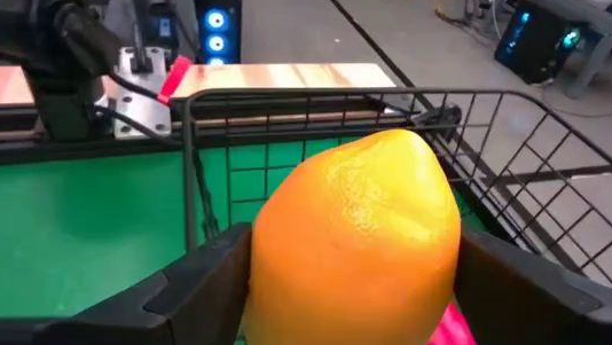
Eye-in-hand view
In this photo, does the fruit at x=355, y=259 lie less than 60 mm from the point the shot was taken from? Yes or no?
No

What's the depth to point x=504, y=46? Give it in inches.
111.1 in

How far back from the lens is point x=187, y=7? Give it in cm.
175.7 cm

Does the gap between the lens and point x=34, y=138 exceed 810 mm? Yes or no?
No

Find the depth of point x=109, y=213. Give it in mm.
315 mm

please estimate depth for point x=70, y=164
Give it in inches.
13.8 in

